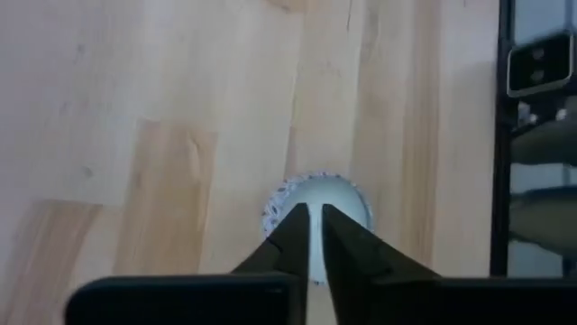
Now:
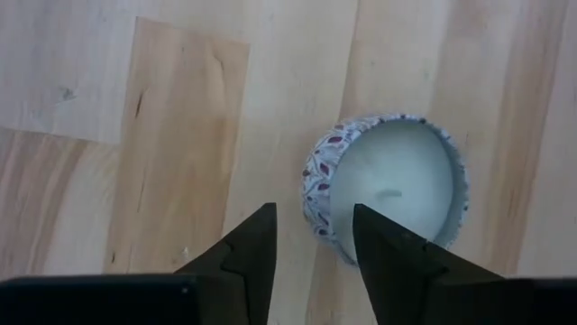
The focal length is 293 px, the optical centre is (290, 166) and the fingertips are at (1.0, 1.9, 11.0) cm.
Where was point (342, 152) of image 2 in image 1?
[285, 197]
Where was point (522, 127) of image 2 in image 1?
[419, 181]
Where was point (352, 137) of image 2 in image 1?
[291, 188]
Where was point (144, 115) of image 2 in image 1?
[142, 185]
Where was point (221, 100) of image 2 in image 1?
[197, 172]
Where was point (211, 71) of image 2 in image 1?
[190, 151]
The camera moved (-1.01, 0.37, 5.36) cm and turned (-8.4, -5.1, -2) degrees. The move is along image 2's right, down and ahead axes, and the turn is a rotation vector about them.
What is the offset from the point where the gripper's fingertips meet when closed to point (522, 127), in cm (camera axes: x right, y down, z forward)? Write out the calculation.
Same point in image 1: (419, 181)
Lens distortion: small
Without the rotation = (419, 181) rotated by (8.4, 5.1, 2) degrees = (452, 143)
Disparity in x = 452 - 522 = -70 px
Pixels from centre = 452 - 290 = 162 px
Depth = (focal length * move right - pixels from centre * move ahead) / disparity = (293 * (-1.01) - 162 * 5.36) / (-70) = (-295.93 - 868.32) / (-70) = -1164.25 / (-70) = 16.6 cm
Right of the camera: about 13.3 cm
Down from the camera: about -2.2 cm
Offset = (right, down, depth) - fingertips = (13.3, -2.2, 16.6) - (1.0, 1.9, 11.0) = (12.3, -4.1, 5.6) cm
Would closing now pinch that exact spot? no
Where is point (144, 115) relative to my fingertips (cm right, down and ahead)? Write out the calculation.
Same point in image 1: (142, 185)
Lens distortion: small
Without the rotation = (142, 185) rotated by (8.4, 5.1, 2) degrees = (173, 137)
Disparity in x = 173 - 144 = 29 px
Pixels from centre = 173 - 290 = -117 px
Depth = (focal length * move right - pixels from centre * move ahead) / disparity = (293 * (-1.01) - (-117) * 5.36) / 29 = (-295.93 - (-627.12)) / 29 = 331.19 / 29 = 11.4 cm
Right of the camera = (x - centre x) * depth / focal length = (144 - 290) * 11.4 / 293 = -5.7 cm
Down from the camera = (y - centre y) * depth / focal length = (115 - 166) * 11.4 / 293 = -2.0 cm
Offset = (right, down, depth) - fingertips = (-5.7, -2.0, 11.4) - (1.0, 1.9, 11.0) = (-6.7, -3.9, 0.4) cm
Would closing now pinch that exact spot? no
